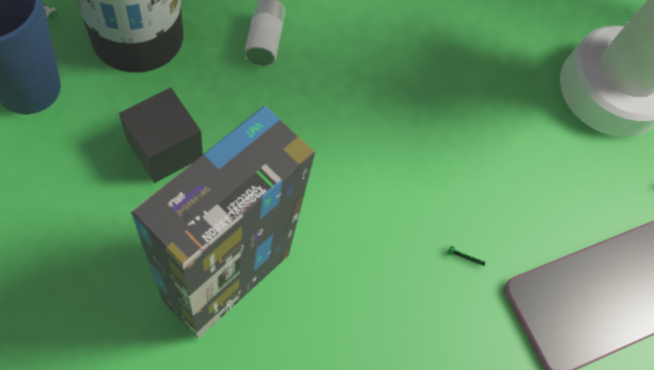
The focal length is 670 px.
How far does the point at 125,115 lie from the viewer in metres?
0.477

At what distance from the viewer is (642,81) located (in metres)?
0.534

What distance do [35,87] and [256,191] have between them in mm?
246

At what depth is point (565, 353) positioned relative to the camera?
0.483 m

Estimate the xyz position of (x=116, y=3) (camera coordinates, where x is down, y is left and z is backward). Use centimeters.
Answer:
(-12.5, 14.6, -46.4)

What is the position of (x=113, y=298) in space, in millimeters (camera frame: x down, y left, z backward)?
(79, 150, -464)

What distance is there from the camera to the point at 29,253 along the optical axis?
1.538 feet

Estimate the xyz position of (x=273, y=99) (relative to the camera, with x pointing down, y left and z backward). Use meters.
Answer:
(-0.069, 0.044, -0.548)

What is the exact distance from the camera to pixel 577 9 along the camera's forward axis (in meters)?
0.630

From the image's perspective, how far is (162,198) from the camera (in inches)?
12.62

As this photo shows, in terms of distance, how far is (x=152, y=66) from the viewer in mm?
539

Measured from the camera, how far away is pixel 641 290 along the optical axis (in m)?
0.512

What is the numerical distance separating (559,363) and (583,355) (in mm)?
20

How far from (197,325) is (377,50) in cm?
28.7

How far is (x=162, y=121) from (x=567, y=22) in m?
0.378

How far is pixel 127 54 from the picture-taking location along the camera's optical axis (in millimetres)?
517
